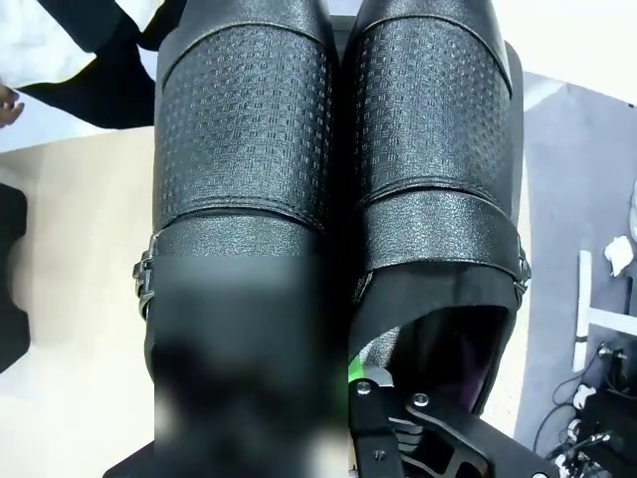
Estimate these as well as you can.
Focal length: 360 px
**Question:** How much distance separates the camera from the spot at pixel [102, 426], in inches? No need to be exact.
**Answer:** 11 inches

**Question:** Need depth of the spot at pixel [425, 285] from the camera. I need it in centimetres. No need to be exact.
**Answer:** 10 centimetres

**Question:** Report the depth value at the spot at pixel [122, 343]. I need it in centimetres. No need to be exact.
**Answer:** 28 centimetres

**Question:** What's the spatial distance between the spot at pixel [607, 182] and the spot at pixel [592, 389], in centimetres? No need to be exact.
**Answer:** 87 centimetres

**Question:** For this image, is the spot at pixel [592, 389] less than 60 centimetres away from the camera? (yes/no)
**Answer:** no

